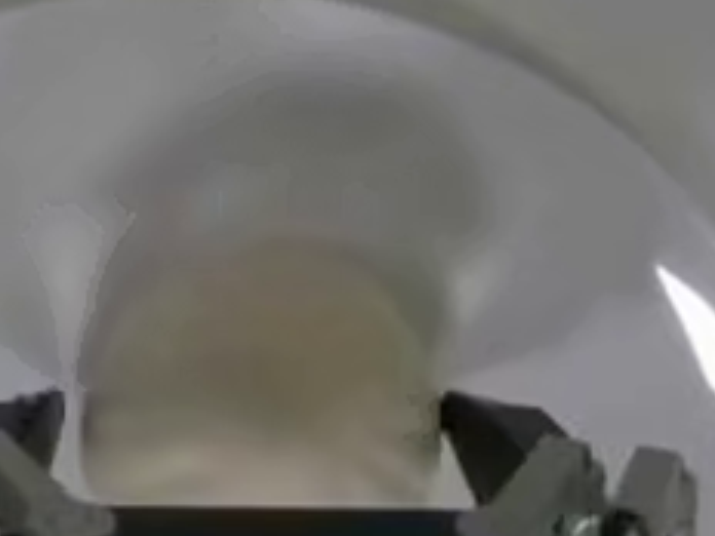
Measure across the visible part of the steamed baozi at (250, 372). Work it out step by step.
True size ≈ 8.1 cm
Edges: (87, 372), (433, 372)
Size in the image = 433 - 87 = 346 px
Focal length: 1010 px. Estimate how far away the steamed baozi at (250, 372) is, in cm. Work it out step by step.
Distance = focal length · true size / size in the image = 1010 · 8.1 / 346 = 23.6 cm
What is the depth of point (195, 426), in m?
0.22
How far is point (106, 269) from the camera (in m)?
0.24
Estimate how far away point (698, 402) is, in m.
0.24
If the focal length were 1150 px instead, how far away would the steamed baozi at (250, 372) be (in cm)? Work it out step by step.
Distance = focal length · true size / size in the image = 1150 · 8.1 / 346 = 26.9 cm
